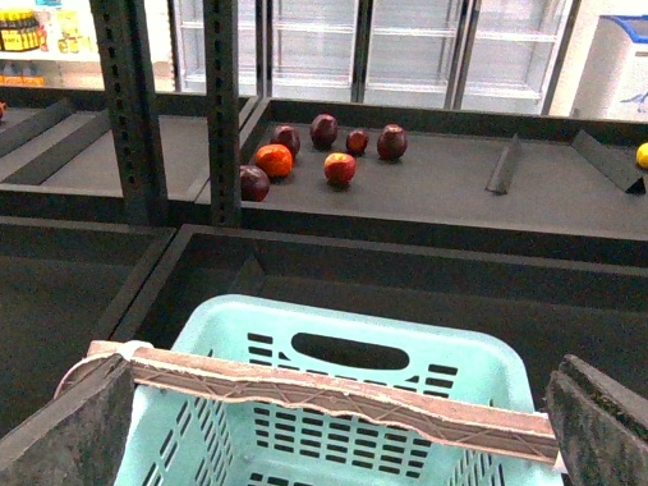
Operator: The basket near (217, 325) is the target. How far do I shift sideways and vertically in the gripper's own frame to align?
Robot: left: 7.4 centimetres, down: 20.7 centimetres
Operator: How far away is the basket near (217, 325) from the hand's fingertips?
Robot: roughly 36.2 centimetres
